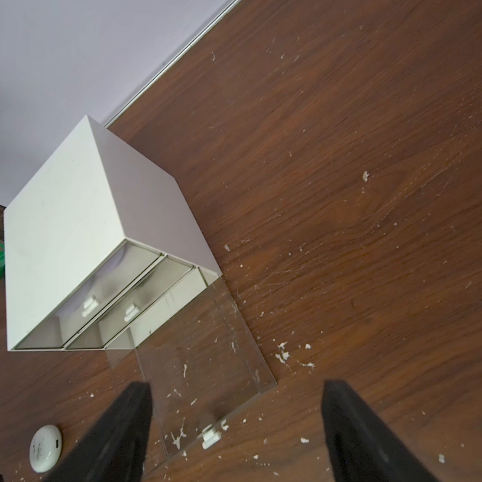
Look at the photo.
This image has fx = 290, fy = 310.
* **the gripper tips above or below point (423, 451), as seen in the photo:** above
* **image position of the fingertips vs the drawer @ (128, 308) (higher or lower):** lower
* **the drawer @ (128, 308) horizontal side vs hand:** left
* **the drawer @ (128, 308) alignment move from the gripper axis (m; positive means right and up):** (-0.100, -0.109)
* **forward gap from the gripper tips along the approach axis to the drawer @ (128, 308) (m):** 0.170
